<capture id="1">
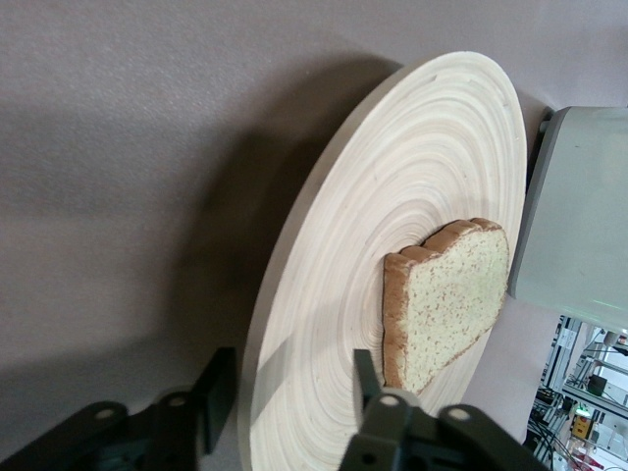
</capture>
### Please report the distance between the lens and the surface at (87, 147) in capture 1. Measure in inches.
The depth of the surface at (87, 147) in capture 1 is 4.6 inches.

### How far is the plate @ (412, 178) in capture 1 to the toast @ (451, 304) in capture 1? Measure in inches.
As the crow flies, the plate @ (412, 178) in capture 1 to the toast @ (451, 304) in capture 1 is 4.4 inches.

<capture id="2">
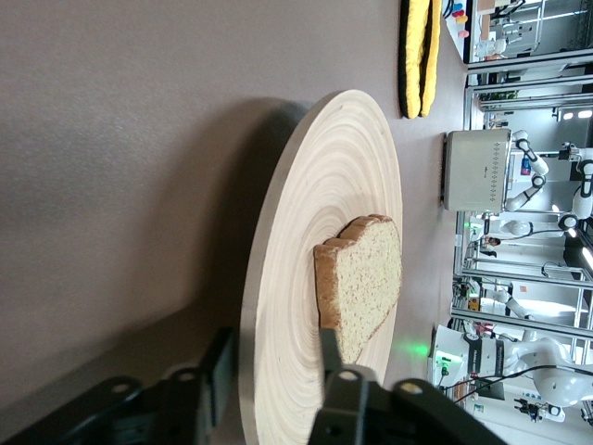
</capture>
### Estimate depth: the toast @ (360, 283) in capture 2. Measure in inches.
In camera coordinates, the toast @ (360, 283) in capture 2 has a depth of 12.5 inches.

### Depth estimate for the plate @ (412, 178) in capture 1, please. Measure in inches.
The distance from the camera to the plate @ (412, 178) in capture 1 comes out to 8.8 inches.

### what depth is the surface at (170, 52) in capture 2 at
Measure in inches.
The surface at (170, 52) in capture 2 is at a depth of 6.4 inches.

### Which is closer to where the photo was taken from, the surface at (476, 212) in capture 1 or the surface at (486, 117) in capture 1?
Looking at the surface at (476, 212) in capture 1 and the surface at (486, 117) in capture 1, what sits nearer the lens is the surface at (486, 117) in capture 1.

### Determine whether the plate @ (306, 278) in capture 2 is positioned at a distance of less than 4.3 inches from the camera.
No.

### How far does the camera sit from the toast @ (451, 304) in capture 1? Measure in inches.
The depth of the toast @ (451, 304) in capture 1 is 11.1 inches.

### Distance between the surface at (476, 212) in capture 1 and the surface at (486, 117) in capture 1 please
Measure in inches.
A straight line from the surface at (476, 212) in capture 1 to the surface at (486, 117) in capture 1 would be 3.5 inches long.

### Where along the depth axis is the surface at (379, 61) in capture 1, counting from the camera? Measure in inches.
The estimated depth of the surface at (379, 61) in capture 1 from the camera is 8.1 inches.

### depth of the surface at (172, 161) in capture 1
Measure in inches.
The surface at (172, 161) in capture 1 is at a depth of 5.4 inches.

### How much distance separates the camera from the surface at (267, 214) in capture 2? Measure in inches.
The estimated depth of the surface at (267, 214) in capture 2 from the camera is 6.3 inches.

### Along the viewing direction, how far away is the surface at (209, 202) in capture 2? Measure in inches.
The range from the camera to the surface at (209, 202) in capture 2 is 7.5 inches.

